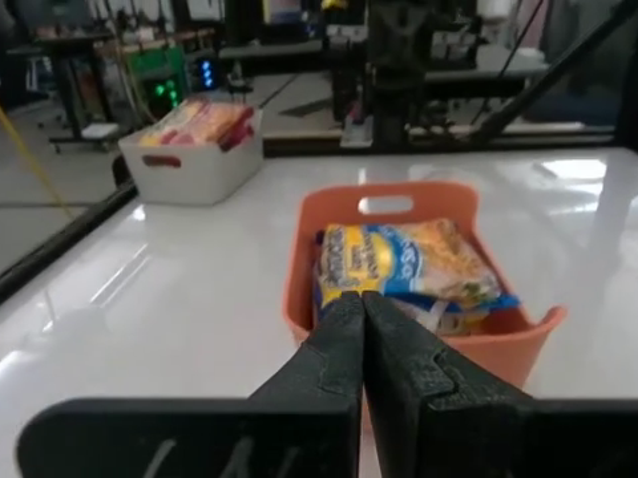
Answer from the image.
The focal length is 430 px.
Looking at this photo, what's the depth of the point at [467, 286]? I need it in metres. 0.249 m
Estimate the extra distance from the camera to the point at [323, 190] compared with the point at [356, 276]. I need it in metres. 0.102 m
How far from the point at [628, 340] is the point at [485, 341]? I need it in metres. 0.172 m
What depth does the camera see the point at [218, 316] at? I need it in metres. 0.354 m
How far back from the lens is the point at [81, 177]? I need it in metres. 3.121 m
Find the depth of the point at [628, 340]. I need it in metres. 0.294 m
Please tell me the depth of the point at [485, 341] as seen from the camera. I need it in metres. 0.195 m
